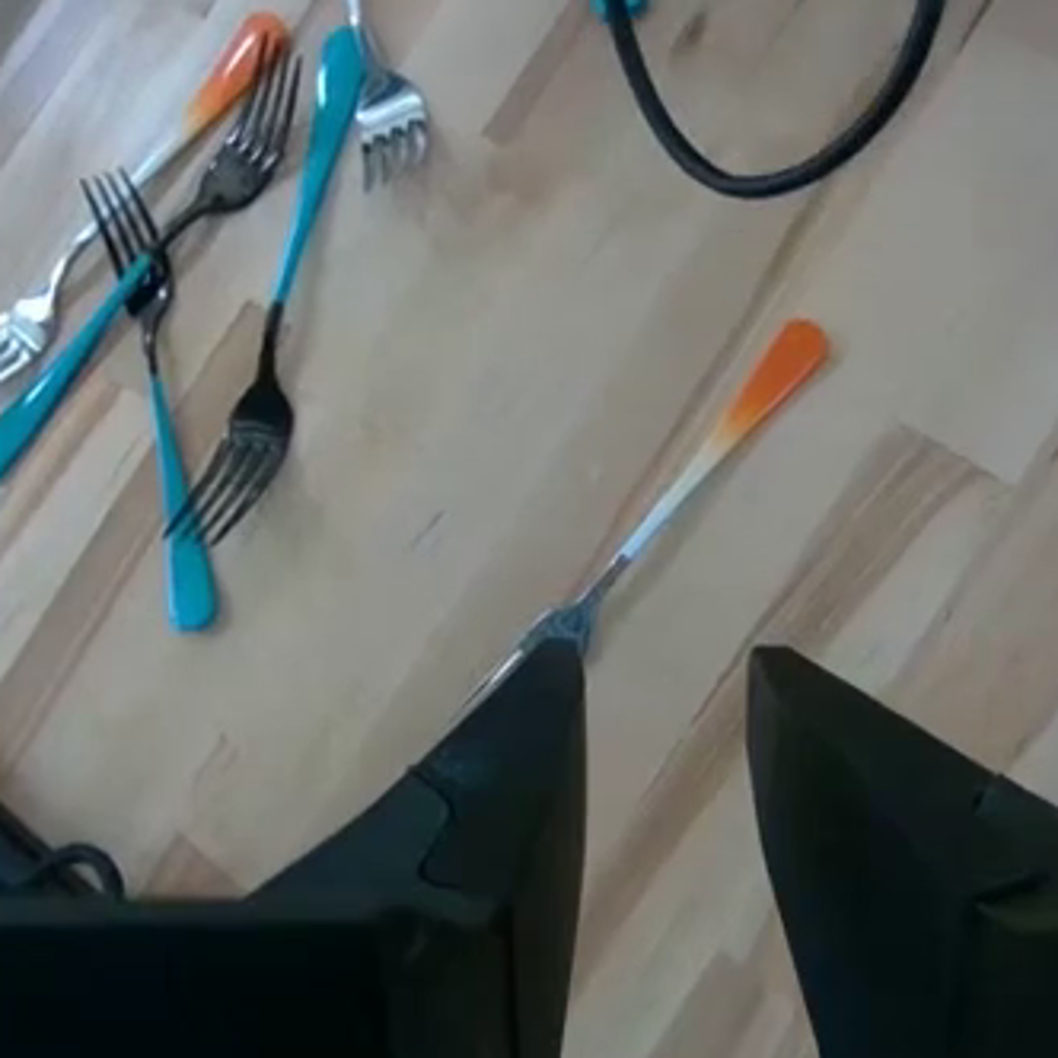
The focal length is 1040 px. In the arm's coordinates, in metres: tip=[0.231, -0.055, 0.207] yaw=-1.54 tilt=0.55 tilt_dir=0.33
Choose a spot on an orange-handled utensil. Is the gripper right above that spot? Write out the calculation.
Orange-handled utensil: at (795, 355)
Where the gripper would land: (736, 689)
Offset right in the picture: about 0.022 m
Offset up in the picture: about 0.106 m
Picture right, in the arm's axes = (cos(yaw), sin(yaw)) = (cos(-1.54), sin(-1.54)) = (0.031, -1.000)
Picture up, in the arm's axes = (-sin(yaw), cos(yaw)) = (1.000, 0.031)
Move = offset right * picture right + offset up * picture up = 0.022 * (0.031, -1.000) + 0.106 * (1.000, 0.031) = (0.107, -0.019) m
Target = tip + move = (0.231, -0.055) + (0.107, -0.019) = (0.338, -0.074) m
Length of the move = sqrt(0.107^2 + (-0.019)^2) = 0.109 m
Lined up (within 0.02 m)? 0.109 >= 0.02, so no
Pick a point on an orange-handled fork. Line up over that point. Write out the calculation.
Orange-handled fork: at (7, 342)
Where the gripper would land: (736, 689)
Offset right in the picture: about -0.279 m
Offset up in the picture: about 0.136 m
Picture right, in the arm's axes = (cos(yaw), sin(yaw)) = (cos(-1.54), sin(-1.54)) = (0.031, -1.000)
Picture up, in the arm's axes = (-sin(yaw), cos(yaw)) = (1.000, 0.031)
Move = offset right * picture right + offset up * picture up = -0.279 * (0.031, -1.000) + 0.136 * (1.000, 0.031) = (0.127, 0.283) m
Target = tip + move = (0.231, -0.055) + (0.127, 0.283) = (0.358, 0.228) m
Length of the move = sqrt(0.127^2 + 0.283^2) = 0.310 m
Lined up before moving (within 0.02 m)? 0.310 >= 0.02, so no
